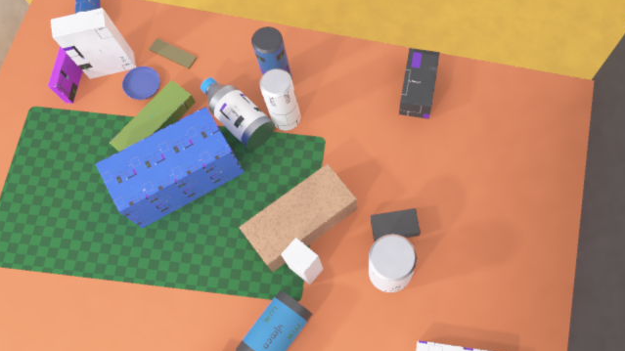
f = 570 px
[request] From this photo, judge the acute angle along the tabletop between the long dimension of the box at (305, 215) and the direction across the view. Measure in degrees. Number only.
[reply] 36
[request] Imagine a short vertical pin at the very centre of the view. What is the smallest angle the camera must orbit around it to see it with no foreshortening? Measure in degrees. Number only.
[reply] 68
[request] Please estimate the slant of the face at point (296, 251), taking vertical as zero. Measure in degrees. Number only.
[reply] 90
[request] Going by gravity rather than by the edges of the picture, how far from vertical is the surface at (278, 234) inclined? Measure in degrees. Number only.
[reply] 90
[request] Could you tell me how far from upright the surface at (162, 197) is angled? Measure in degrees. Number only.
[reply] 0
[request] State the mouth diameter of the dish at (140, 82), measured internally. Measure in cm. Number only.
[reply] 7
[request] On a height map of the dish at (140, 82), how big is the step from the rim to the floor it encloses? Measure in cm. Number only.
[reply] 1
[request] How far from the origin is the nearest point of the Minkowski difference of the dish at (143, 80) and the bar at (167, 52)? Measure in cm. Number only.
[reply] 4
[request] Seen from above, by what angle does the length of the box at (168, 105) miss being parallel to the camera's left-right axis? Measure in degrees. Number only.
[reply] 50
